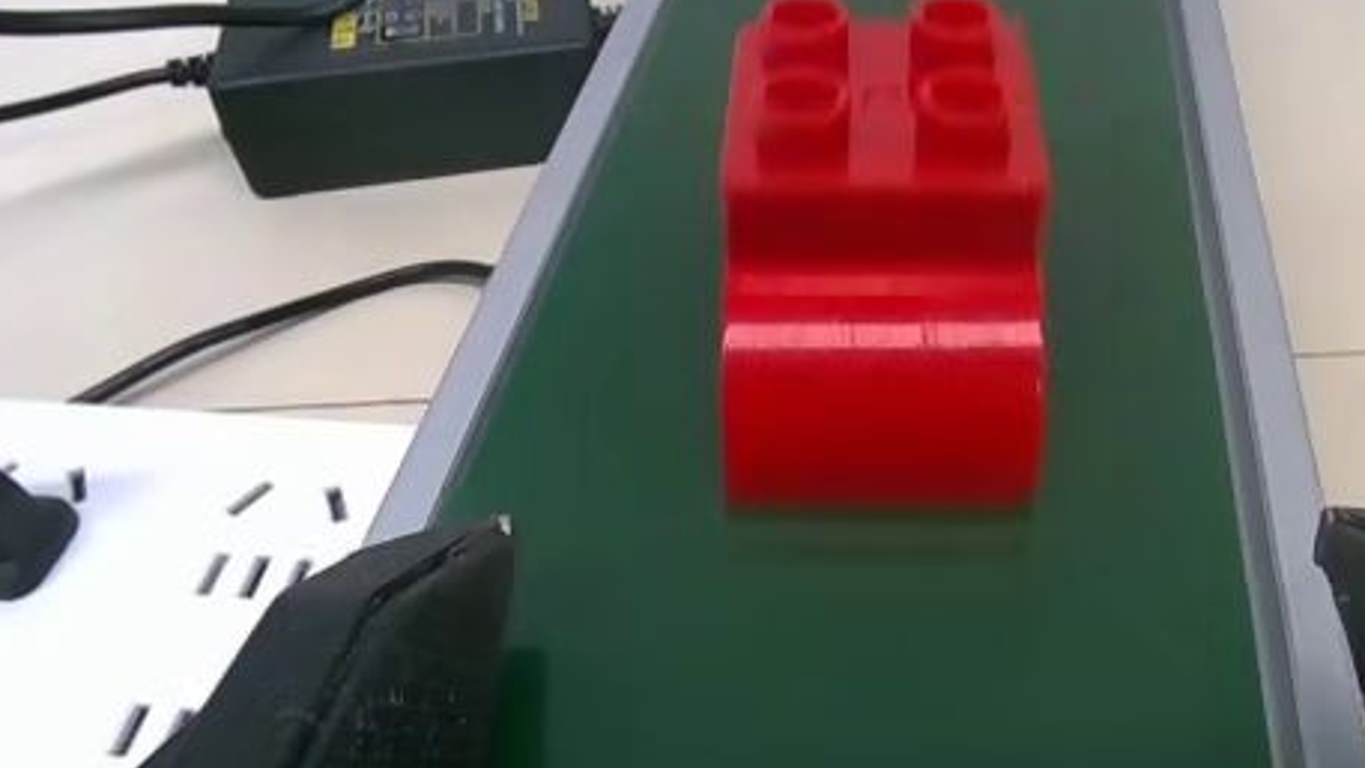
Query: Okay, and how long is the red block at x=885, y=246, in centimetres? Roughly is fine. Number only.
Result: 5
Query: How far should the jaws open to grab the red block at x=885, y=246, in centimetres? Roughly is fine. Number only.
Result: 3
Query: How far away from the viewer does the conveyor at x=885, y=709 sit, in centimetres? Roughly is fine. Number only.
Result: 11
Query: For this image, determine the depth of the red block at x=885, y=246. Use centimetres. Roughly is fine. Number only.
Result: 12
